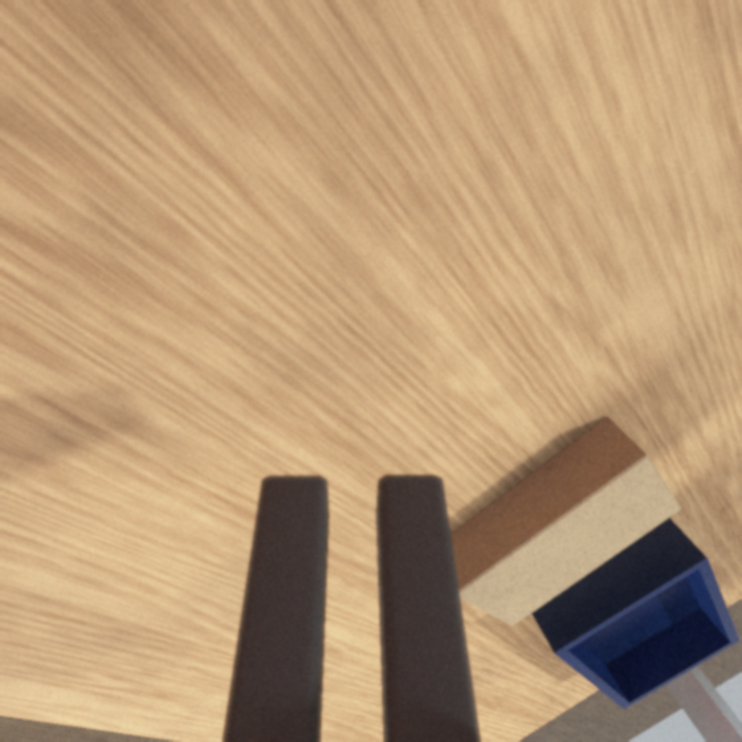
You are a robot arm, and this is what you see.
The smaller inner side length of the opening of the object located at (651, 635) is 0.078 m.
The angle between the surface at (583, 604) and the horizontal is 90°.
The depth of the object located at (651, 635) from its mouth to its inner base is 0.026 m.
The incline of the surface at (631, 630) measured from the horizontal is 0°.
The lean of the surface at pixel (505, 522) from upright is 0°.
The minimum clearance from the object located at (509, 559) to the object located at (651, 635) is 0.037 m.
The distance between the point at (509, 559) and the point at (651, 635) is 0.233 m.
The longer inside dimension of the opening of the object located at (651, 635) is 0.138 m.
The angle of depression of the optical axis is 51°.
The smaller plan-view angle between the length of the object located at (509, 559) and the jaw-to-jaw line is 40°.
